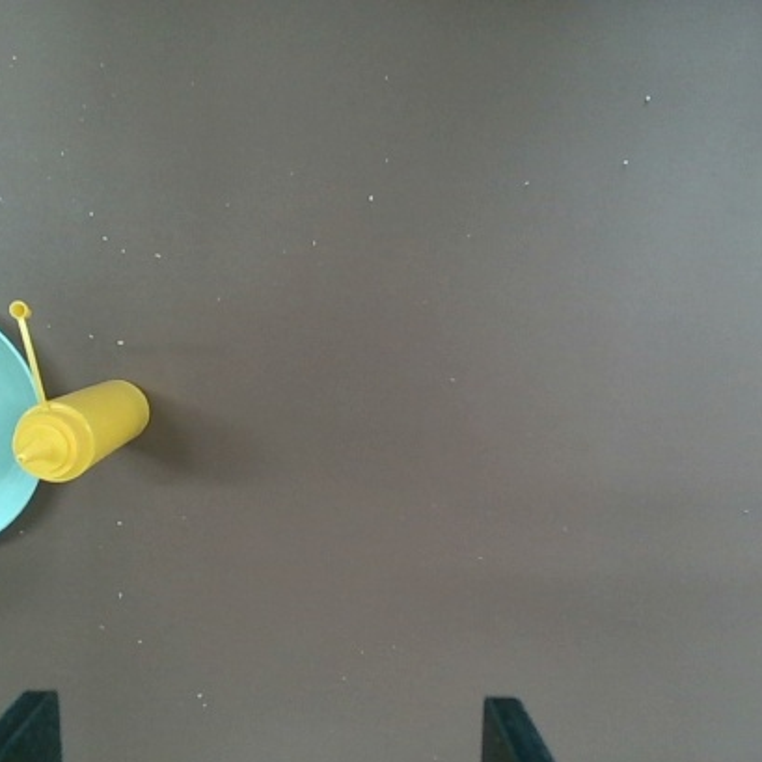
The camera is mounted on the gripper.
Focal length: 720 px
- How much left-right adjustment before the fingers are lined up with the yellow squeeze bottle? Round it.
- 13 cm left
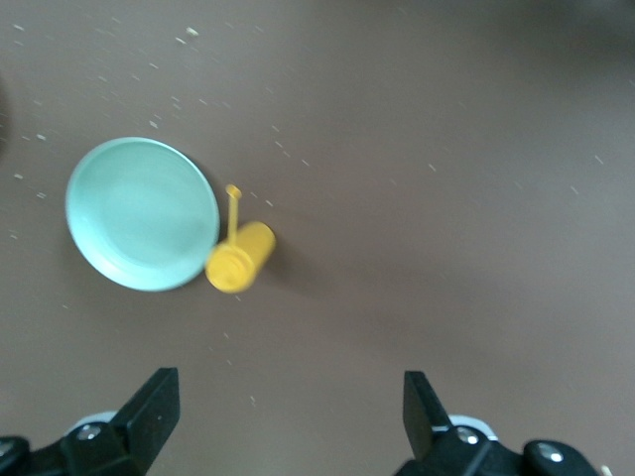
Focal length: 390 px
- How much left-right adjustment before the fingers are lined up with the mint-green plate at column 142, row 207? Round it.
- 22 cm left
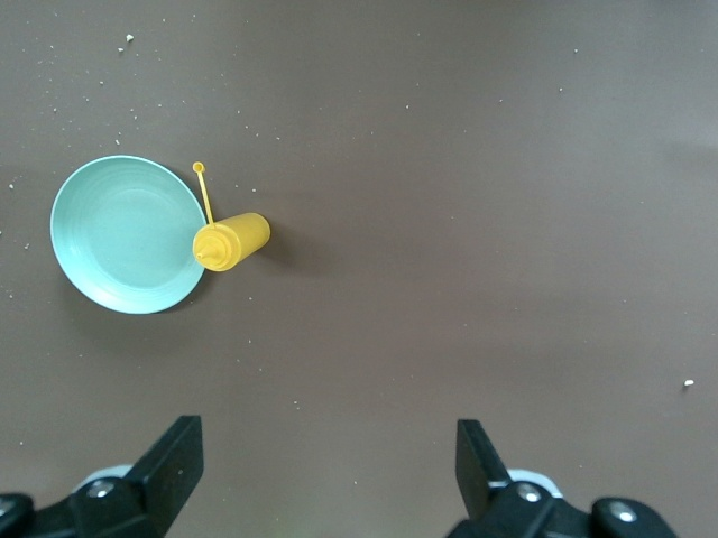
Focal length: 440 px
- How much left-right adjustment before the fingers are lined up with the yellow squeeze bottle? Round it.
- 12 cm left
